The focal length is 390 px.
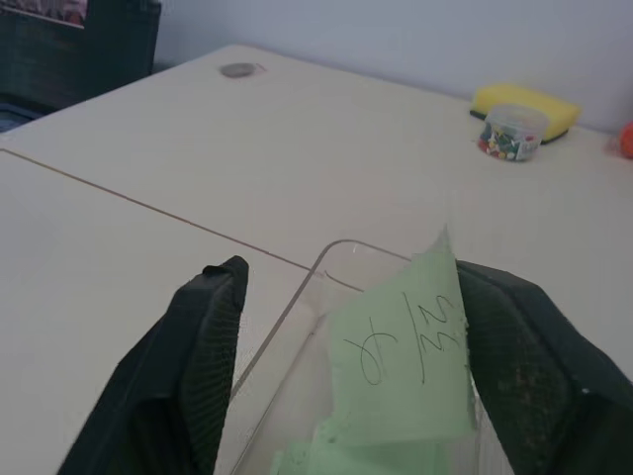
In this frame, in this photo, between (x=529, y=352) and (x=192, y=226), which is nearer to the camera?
(x=529, y=352)

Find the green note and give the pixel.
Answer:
[406, 356]

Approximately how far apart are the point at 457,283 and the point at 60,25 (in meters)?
0.766

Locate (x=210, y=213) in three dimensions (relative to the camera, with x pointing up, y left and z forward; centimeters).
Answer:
(2.2, 8.3, 30.9)

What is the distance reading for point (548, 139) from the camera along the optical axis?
451 millimetres

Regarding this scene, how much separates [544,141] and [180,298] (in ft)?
1.640

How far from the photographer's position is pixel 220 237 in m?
0.292

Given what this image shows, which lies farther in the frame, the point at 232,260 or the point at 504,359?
the point at 232,260

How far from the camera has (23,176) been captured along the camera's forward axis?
33.4cm

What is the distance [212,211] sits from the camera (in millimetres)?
312

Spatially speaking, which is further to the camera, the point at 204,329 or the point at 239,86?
the point at 239,86

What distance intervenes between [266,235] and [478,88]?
42.0cm

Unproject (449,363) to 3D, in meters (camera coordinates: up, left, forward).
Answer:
(-0.027, -0.029, 0.084)

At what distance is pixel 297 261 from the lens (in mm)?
274

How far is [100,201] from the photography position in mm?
318

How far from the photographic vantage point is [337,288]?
25.6 centimetres

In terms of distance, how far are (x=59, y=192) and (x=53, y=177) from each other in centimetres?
2.5

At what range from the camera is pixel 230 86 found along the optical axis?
534 millimetres
